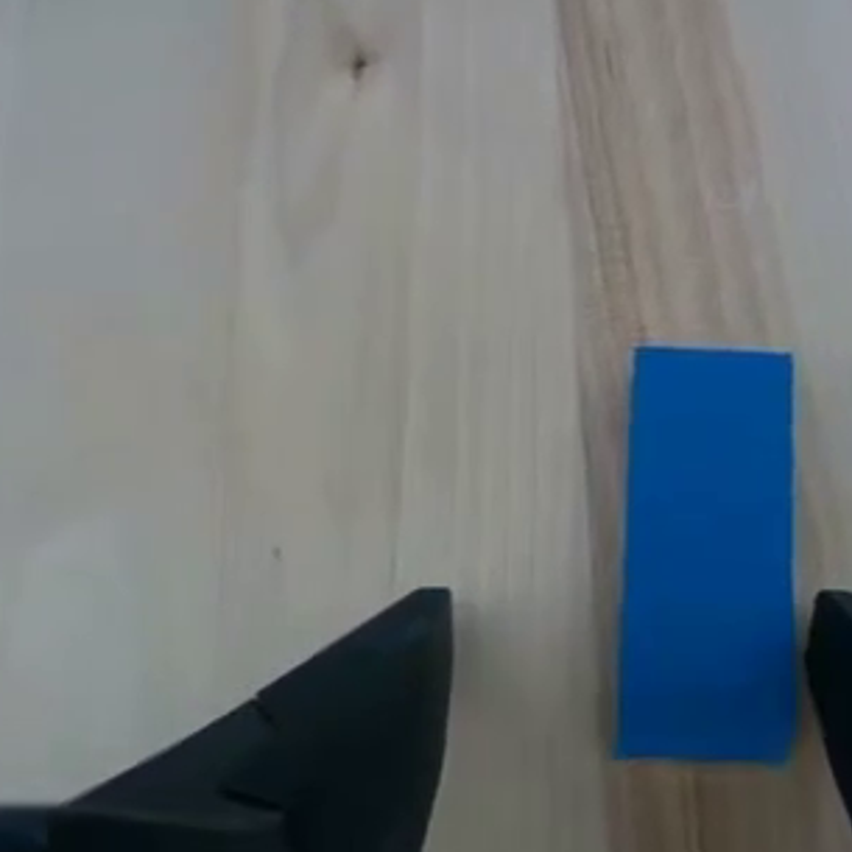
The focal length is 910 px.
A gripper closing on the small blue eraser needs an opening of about 21 millimeters.
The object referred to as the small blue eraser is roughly 51 millimeters long.
